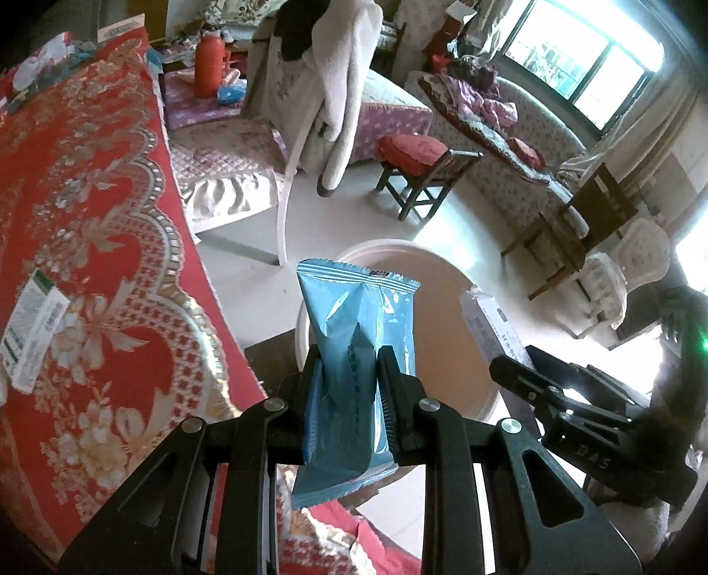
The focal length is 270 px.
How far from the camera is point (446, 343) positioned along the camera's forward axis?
41.6 cm

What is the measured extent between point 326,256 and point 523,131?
87.62 inches

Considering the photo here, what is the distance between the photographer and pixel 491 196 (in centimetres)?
183.1

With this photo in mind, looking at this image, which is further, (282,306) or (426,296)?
(282,306)

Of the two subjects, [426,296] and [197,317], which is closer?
[197,317]

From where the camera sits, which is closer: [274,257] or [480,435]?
[480,435]

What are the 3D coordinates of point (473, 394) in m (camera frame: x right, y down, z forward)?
(0.167, 0.142, 0.325)

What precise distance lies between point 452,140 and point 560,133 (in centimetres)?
109.5

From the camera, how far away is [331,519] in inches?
5.84

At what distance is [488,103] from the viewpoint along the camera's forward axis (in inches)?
66.55

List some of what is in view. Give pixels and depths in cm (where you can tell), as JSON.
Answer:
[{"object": "blue wrapper", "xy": [356, 354], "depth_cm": 11.1}, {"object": "red floral tablecloth", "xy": [89, 230]}]

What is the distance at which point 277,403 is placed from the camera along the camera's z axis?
0.077 m

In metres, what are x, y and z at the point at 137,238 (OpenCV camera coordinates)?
(-0.199, -0.048, 0.195)

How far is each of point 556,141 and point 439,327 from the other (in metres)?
2.478

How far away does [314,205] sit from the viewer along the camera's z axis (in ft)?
4.211

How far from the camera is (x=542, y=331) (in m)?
1.376

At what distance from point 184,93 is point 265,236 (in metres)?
0.857

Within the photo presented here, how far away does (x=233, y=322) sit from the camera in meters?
0.921
